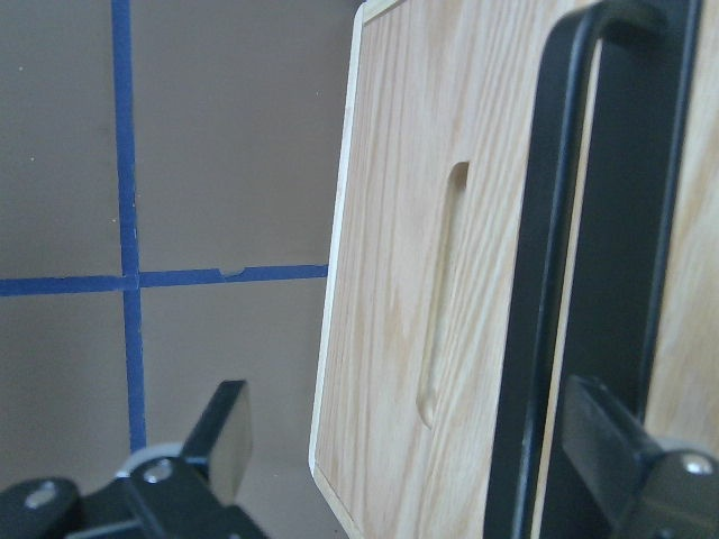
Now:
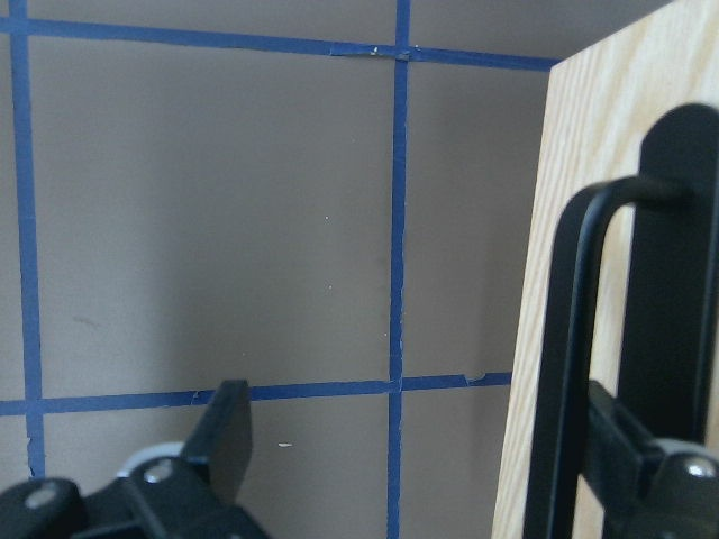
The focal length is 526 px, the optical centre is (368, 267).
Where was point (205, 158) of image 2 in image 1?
out of view
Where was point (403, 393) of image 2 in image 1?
[142, 290]
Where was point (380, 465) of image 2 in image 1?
[117, 374]
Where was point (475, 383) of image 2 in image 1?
[233, 279]
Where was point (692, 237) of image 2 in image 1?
moved
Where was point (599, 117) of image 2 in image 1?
out of view
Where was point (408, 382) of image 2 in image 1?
[147, 277]
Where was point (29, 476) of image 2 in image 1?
out of view
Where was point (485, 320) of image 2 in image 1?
[242, 207]
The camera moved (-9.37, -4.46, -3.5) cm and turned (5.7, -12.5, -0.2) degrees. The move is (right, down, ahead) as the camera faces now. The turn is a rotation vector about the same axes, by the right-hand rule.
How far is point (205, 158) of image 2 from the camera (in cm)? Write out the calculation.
Same point in image 1: out of view, so can't triangulate
Estimated depth ≈ 34.6 cm
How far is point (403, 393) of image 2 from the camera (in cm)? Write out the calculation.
Same point in image 1: (142, 290)
Lens distortion: small
Corrected for the turn = (142, 290) rotated by (-5.7, 12.5, 0.2) degrees = (267, 339)
Parallax in x = 267 - 403 = -136 px
Pixels from centre = 267 - 368 = -101 px
Depth = (focal length · move right - pixels from centre · move ahead) / parallax = (526 · (-9.37) - (-101) · (-3.5)) / (-136) = (-4928.62 - 353.5) / (-136) = -5282.12 / (-136) = 38.8 cm
